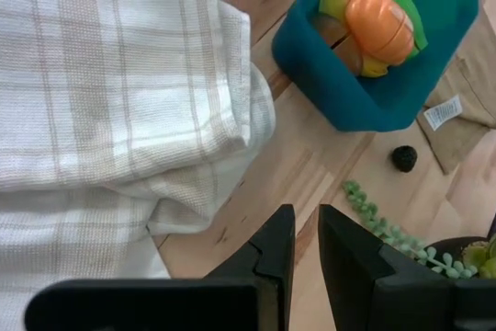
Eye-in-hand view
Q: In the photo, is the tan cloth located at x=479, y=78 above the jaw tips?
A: yes
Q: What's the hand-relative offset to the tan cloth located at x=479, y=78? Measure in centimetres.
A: right by 25.1 centimetres; up by 3.3 centimetres; forward by 31.8 centimetres
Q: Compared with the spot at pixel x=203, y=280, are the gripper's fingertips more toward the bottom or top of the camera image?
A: top
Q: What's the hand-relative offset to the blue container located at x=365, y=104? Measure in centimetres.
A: right by 4.9 centimetres; up by 2.5 centimetres; forward by 12.5 centimetres
